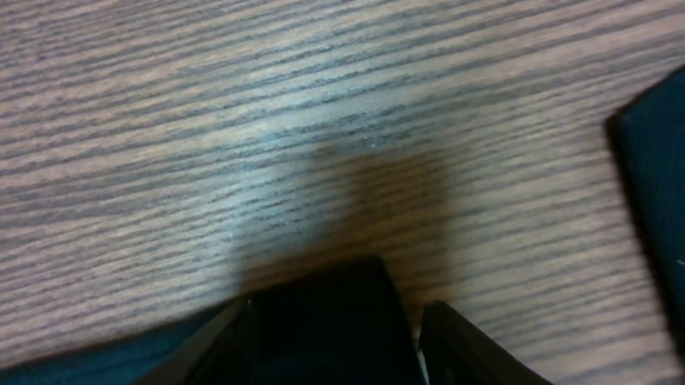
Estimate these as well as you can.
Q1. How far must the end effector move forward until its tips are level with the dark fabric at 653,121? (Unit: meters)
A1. 0.020

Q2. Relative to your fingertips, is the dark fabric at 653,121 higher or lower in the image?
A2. higher

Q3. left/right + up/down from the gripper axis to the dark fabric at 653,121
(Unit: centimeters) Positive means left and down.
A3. -8.4, -5.0

